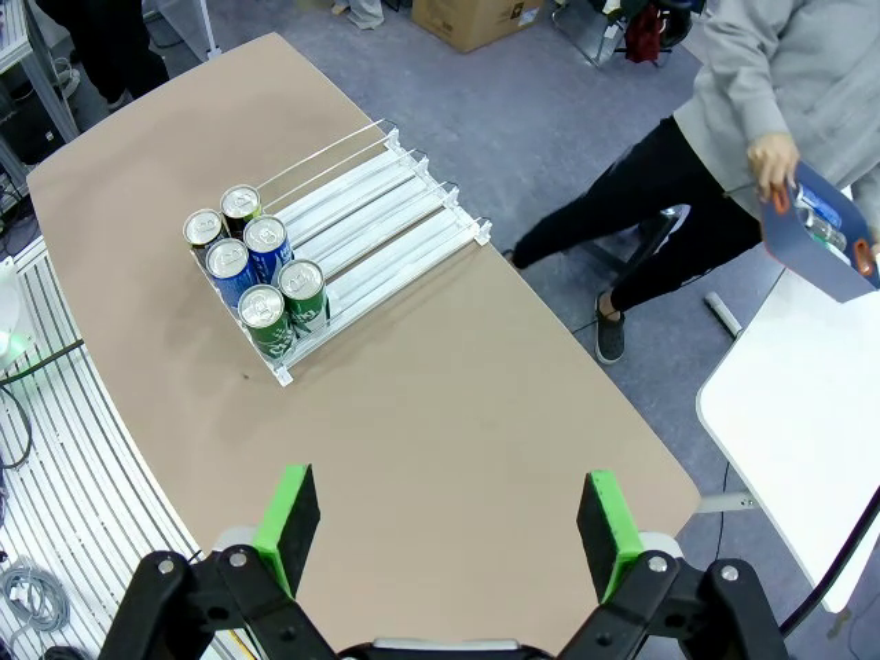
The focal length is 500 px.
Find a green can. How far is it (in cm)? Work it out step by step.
Pixel: (300, 278)
Opposite edges: (286, 303), (325, 288)
Span in pixels = √((325 - 286)² + (303 - 288)²) = 42 px
Actual span ≈ 4.7 cm
Distance = focal length × actual span / span in pixels = 500 × 4.7 / 42 = 56.0 cm
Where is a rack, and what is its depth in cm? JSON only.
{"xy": [371, 219], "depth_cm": 72.8}
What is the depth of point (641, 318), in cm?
179.9
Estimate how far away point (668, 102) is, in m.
2.26
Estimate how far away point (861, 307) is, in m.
0.87
